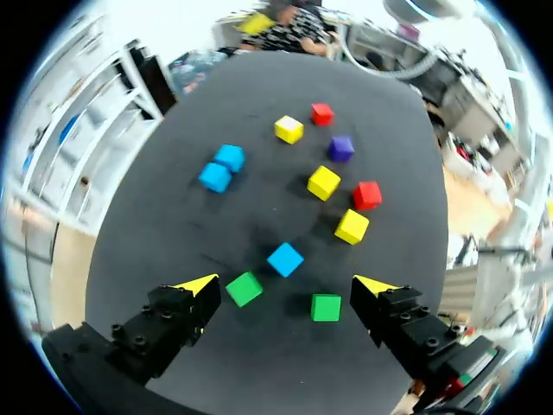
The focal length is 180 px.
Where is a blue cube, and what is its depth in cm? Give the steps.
Pixel: (285, 258)
Endpoints: (275, 250), (294, 269)
Apparent size = √((294 − 275)² + (269 − 250)²) = 27 px
Physical size ≈ 3.0 cm
Distance from the camera = focal length × physical size / apparent size = 180 × 3.0 / 27 = 20.0 cm
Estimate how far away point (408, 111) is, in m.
0.348
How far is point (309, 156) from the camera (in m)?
0.287
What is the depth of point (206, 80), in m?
0.405
